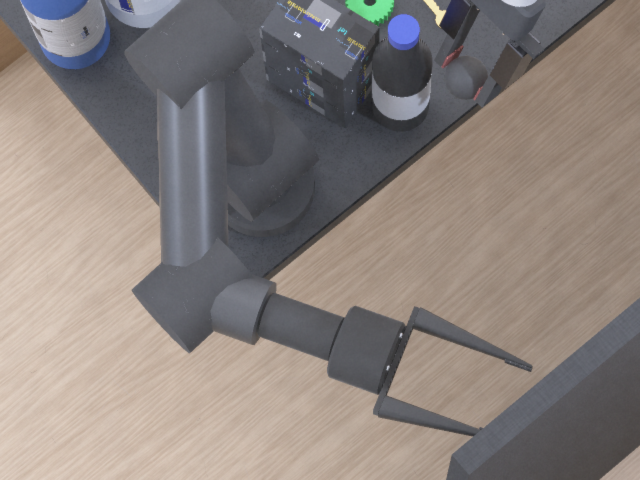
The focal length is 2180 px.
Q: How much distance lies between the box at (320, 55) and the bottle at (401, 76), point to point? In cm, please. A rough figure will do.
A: 8 centimetres.
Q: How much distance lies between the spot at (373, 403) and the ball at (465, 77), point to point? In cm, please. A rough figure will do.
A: 112 centimetres.
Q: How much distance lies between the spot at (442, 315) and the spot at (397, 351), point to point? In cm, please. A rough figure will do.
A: 114 centimetres.
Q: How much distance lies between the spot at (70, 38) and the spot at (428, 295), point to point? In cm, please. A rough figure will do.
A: 108 centimetres.
